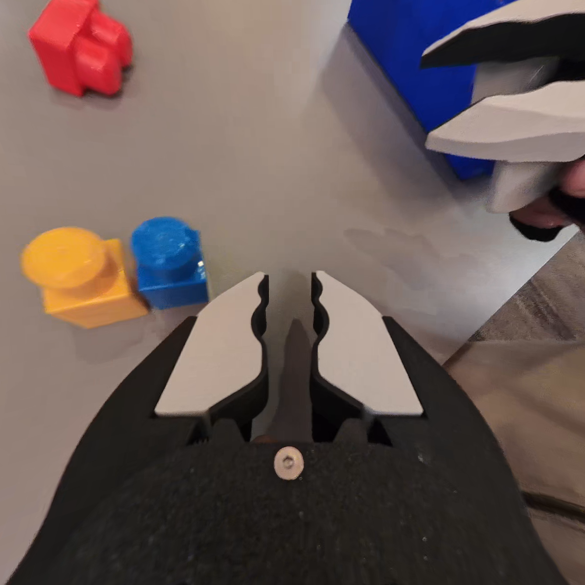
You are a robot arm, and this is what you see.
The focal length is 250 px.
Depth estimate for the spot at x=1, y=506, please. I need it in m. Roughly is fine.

0.11

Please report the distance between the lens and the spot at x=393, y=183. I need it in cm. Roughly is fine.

25

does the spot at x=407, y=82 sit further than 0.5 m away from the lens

no

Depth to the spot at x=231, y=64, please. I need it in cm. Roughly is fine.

24

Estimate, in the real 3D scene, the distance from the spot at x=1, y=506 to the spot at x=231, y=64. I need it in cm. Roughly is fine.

35

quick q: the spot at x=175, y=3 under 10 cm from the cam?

no

